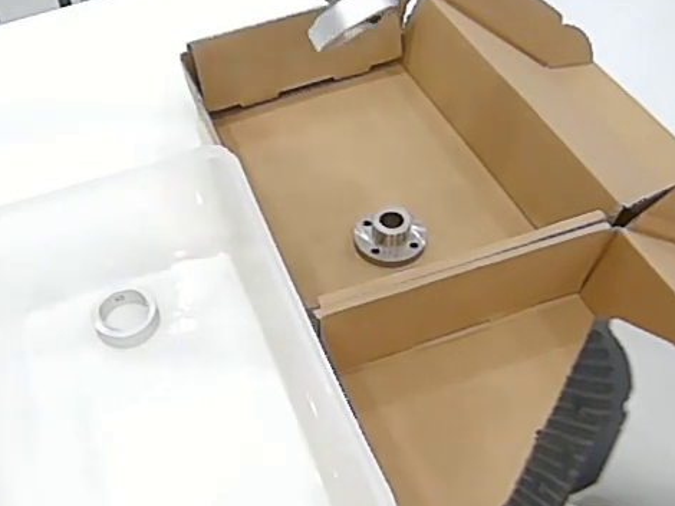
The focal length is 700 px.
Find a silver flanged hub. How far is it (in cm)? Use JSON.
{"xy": [391, 233], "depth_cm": 52.3}
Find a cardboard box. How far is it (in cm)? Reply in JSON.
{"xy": [480, 112], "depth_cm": 58.3}
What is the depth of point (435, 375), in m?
0.473
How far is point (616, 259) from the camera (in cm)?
45.9
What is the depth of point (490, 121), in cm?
57.5
